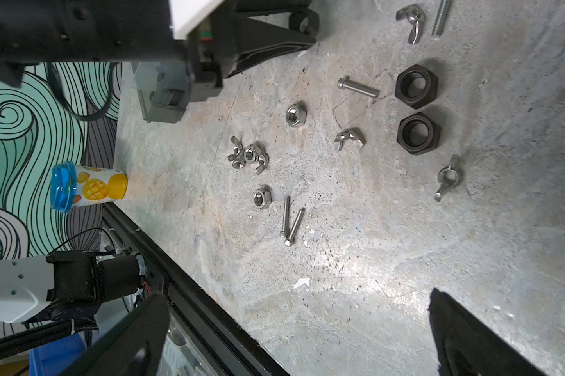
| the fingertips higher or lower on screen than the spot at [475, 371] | Higher. |
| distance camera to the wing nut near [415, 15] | 0.182 metres. |
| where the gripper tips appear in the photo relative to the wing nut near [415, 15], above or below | Below. |
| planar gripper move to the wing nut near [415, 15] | Right 0.084 metres / up 0.089 metres. |
